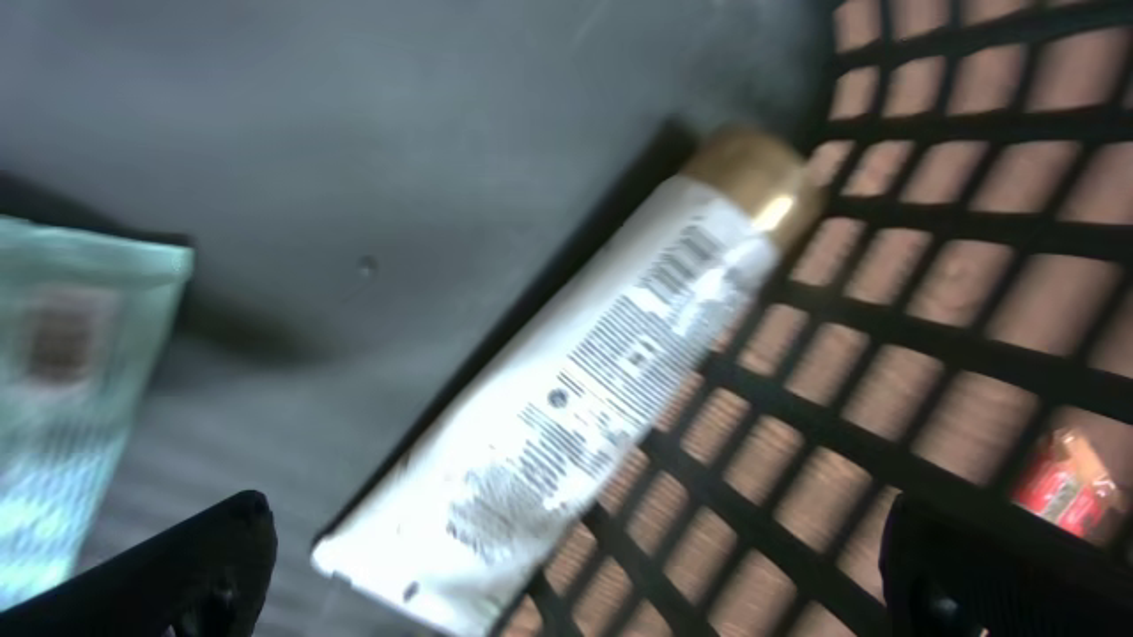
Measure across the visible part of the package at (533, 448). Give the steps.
Physical span ≈ 21.8 cm
Edge pixels: (386, 603), (803, 168)
Span in the image = √((803 − 386)² + (603 − 168)²) = 603 px
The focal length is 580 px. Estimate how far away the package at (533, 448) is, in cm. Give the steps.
Depth = focal length × physical span ÷ span in the image = 580 × 21.8 ÷ 603 = 21.0 cm
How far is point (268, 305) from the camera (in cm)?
18.1
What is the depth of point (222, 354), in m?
0.179
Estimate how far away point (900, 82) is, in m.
0.201
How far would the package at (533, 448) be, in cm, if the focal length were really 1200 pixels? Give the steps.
Depth = focal length × physical span ÷ span in the image = 1200 × 21.8 ÷ 603 = 43.4 cm
